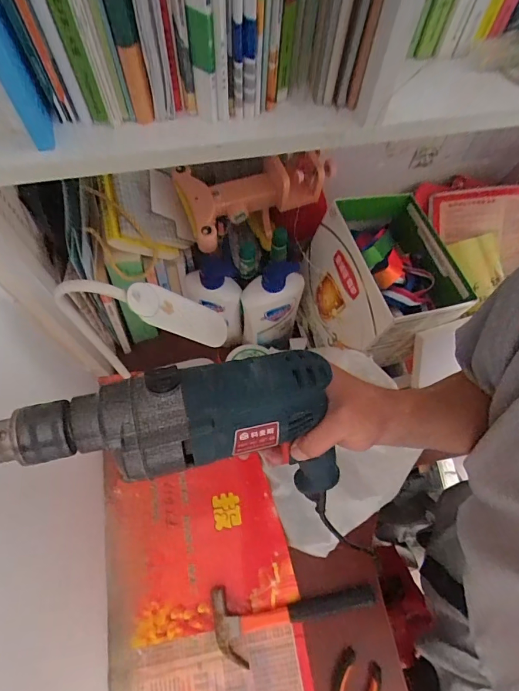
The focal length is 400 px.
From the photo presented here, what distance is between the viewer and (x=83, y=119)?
0.325 metres

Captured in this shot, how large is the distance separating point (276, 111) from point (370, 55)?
8.1cm

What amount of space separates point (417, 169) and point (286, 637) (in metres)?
0.806

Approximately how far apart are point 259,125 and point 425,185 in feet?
1.749

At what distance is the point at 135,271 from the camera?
572mm

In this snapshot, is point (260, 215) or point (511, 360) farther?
point (260, 215)

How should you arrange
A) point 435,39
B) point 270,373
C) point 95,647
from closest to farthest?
point 270,373, point 435,39, point 95,647

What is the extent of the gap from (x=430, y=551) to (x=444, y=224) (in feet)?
1.875

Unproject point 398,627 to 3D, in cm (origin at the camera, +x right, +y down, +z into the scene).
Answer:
(28.4, 57.8, 81.5)

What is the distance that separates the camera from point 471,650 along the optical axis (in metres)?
0.545

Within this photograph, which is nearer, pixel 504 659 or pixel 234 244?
pixel 504 659

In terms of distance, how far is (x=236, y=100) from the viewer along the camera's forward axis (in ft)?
1.041

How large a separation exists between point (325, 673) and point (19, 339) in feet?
2.013

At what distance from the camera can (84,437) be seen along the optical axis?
0.928ft

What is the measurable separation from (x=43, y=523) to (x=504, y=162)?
100.1 cm

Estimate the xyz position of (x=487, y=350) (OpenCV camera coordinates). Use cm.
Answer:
(22.7, 0.5, 39.7)

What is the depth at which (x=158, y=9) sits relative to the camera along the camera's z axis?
0.258 metres

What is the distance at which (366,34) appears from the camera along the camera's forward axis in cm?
29.0

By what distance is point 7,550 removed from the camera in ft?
1.708

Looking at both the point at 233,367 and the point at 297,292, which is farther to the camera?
the point at 297,292

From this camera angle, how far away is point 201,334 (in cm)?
50.0

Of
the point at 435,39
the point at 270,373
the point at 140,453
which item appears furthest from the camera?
the point at 435,39

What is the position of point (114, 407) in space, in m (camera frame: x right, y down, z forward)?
(-0.102, 0.044, 0.279)
